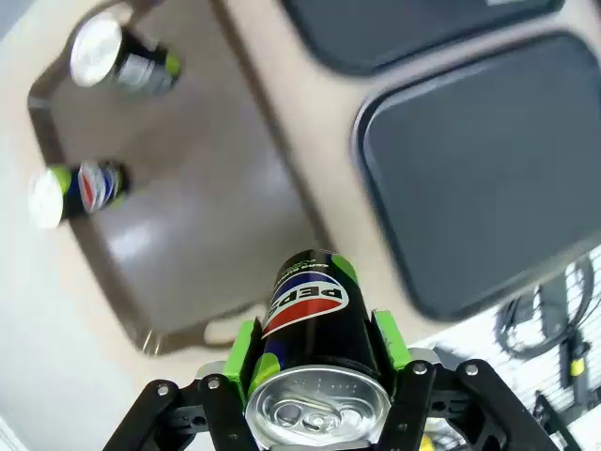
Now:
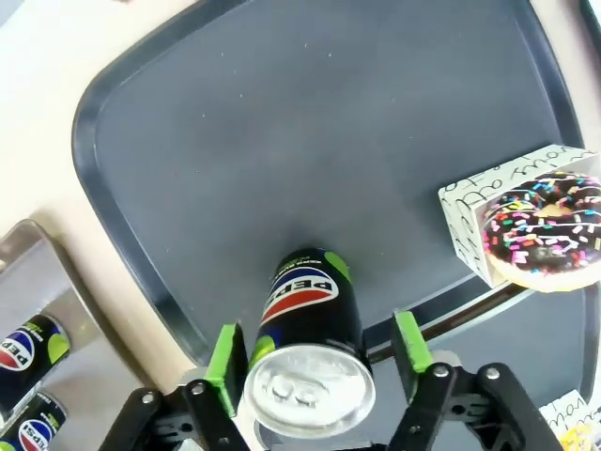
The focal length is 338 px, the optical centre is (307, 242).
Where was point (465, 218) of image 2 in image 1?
out of view
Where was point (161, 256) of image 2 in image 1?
out of view
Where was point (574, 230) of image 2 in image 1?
out of view
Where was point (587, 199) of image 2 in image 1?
out of view
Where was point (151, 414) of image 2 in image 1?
on the gripper
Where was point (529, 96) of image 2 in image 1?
out of view
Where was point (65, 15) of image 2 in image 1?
out of view
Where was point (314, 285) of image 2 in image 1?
moved
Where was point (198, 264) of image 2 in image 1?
out of view
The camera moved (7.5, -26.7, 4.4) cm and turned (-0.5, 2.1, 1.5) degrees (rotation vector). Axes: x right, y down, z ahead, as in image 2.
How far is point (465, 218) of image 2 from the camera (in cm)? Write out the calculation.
Same point in image 1: out of view, so can't triangulate
Depth ≈ 17.7 cm
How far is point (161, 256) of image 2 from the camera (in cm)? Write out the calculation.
Same point in image 1: out of view, so can't triangulate
Depth ≈ 23.0 cm
